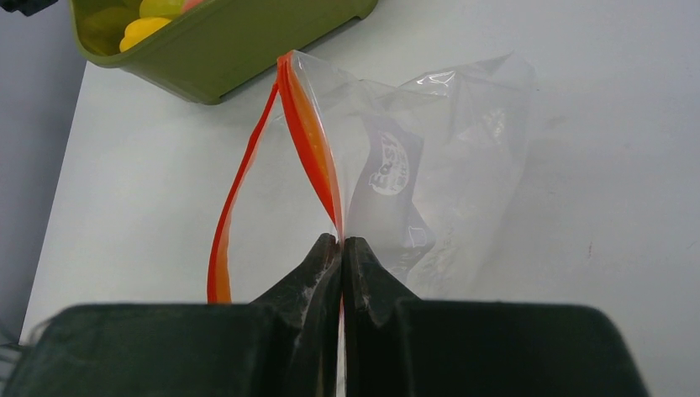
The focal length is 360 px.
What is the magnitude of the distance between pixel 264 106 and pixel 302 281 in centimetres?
46.5

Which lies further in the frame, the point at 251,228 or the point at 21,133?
the point at 21,133

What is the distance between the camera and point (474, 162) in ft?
1.278

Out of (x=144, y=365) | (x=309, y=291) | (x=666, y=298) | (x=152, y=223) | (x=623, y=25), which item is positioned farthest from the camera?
(x=152, y=223)

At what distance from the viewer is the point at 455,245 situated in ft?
1.248

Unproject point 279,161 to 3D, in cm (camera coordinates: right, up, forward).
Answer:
(-9.6, 5.1, 49.4)

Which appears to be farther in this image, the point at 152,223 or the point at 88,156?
the point at 88,156

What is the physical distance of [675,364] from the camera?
329mm

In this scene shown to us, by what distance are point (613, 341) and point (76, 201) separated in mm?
739

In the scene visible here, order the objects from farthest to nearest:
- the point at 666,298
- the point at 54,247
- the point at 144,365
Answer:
the point at 54,247, the point at 666,298, the point at 144,365

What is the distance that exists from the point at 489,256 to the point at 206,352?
0.400 m

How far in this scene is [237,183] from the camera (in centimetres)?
49.6

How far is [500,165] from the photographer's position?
1.287ft

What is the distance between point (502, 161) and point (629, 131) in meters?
0.133

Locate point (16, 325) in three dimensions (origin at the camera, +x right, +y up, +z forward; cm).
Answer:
(-55.1, -21.0, 59.0)

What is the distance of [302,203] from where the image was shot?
47.2 centimetres

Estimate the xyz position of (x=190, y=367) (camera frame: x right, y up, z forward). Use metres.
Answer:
(-0.013, -0.014, 0.030)

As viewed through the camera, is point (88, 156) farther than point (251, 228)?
Yes

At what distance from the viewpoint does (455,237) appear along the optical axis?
380 mm

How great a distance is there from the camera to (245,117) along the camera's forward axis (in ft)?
1.724

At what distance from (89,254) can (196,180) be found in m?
0.220

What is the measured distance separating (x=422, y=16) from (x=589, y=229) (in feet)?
1.074

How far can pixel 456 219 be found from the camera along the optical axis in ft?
1.250
